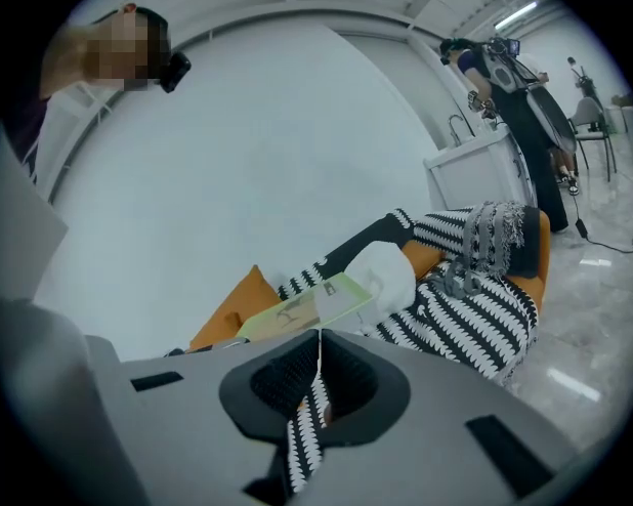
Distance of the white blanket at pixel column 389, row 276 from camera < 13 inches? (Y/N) N
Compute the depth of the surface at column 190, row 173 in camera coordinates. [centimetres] The camera is 63.8 centimetres from the surface at column 190, row 173.
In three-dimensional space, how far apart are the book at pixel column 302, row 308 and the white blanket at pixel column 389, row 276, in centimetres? About 42.7 centimetres apart.
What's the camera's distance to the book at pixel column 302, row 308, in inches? I'd estimate 10.0 inches.
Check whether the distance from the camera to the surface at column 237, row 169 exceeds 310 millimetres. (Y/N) Y
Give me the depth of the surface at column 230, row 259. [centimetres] Looks like 72.2 centimetres.
